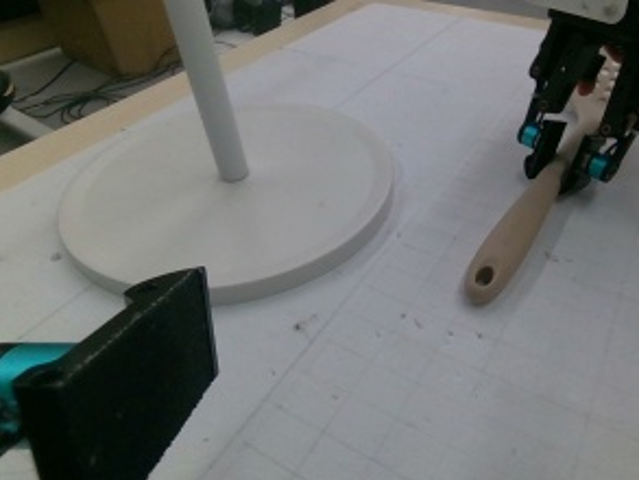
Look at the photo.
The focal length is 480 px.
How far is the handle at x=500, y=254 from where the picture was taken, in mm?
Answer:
253 millimeters
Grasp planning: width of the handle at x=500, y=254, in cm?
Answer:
1.9 centimeters
